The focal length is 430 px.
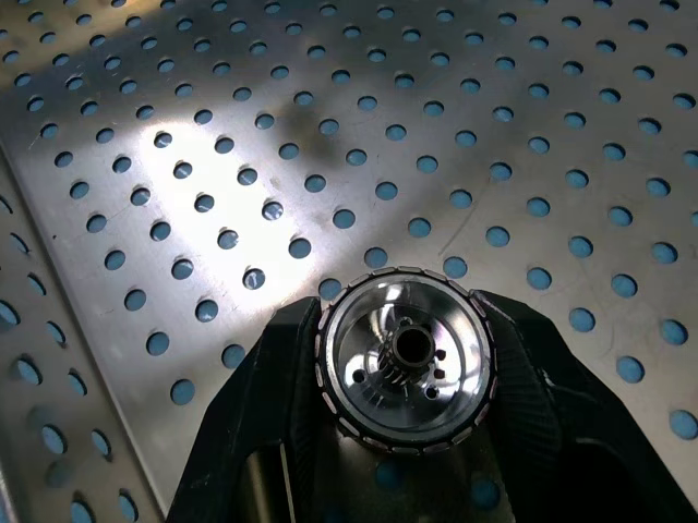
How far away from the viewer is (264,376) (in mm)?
70

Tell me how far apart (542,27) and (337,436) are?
0.157 m

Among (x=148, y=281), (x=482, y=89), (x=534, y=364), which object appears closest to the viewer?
(x=534, y=364)

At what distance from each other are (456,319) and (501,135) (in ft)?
0.256

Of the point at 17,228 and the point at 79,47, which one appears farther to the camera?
the point at 79,47

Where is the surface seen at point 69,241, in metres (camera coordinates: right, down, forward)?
(-0.084, -0.006, 0.131)

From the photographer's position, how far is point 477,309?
0.087m

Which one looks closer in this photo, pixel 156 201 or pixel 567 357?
pixel 567 357

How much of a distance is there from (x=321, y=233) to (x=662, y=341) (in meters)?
0.096

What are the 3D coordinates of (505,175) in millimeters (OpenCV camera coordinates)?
(51, -27, 132)

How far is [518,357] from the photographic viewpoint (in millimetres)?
73

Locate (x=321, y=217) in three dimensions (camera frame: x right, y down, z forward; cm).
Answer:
(-0.6, -1.4, 13.0)

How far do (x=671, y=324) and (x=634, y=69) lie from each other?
9.1 centimetres

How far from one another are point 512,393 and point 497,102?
10.5 centimetres

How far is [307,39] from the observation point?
0.160 meters

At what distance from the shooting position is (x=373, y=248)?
0.125m

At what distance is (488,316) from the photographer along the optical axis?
0.088 metres

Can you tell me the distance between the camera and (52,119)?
0.501ft

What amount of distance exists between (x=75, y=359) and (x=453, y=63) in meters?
0.152

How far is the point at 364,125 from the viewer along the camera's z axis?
14.3cm

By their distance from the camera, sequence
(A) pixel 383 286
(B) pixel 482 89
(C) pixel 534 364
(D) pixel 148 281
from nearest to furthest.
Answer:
1. (C) pixel 534 364
2. (A) pixel 383 286
3. (D) pixel 148 281
4. (B) pixel 482 89

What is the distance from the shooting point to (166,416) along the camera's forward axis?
10.8cm

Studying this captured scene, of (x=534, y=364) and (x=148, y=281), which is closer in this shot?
(x=534, y=364)
